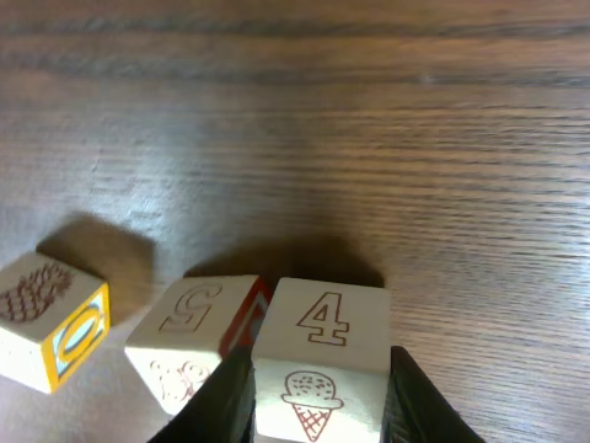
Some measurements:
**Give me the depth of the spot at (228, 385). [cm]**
7.3 cm

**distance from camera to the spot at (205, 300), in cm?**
11.6 cm

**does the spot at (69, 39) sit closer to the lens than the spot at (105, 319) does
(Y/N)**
Y

